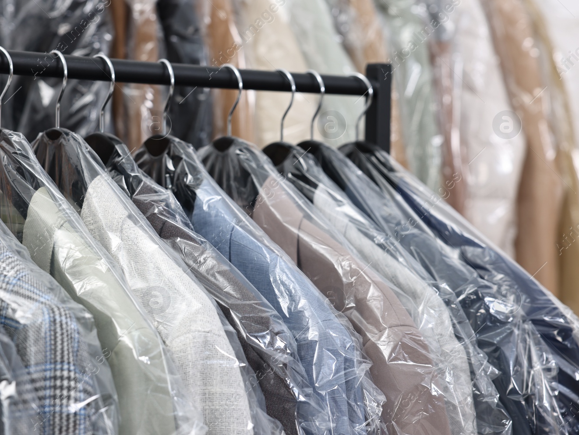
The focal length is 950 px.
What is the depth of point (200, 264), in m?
0.94
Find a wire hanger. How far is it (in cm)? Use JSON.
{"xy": [8, 80], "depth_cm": 105.7}
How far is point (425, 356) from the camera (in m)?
0.95
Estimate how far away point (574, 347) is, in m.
1.07
